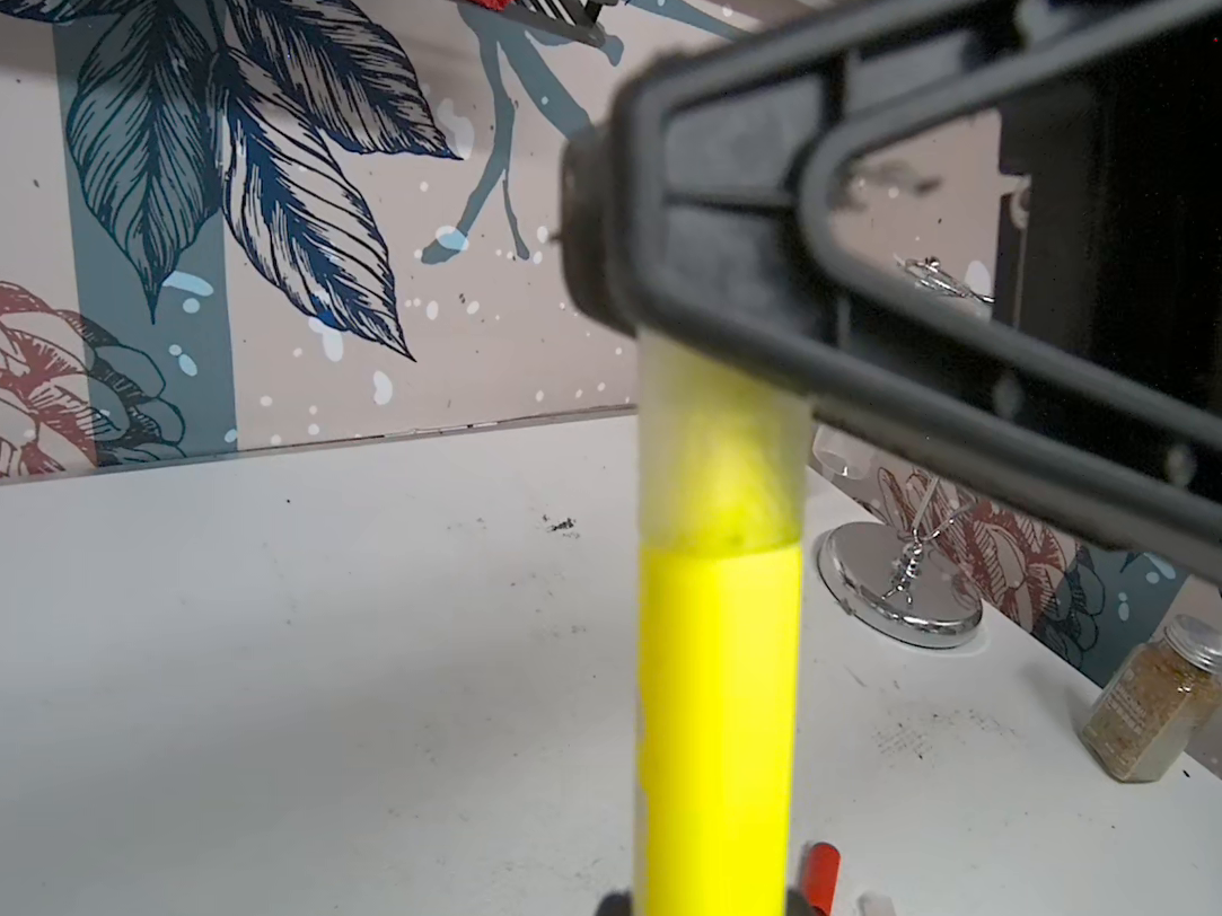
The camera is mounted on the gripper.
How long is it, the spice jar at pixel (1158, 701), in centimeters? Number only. 12.0
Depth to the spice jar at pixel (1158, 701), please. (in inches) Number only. 20.9
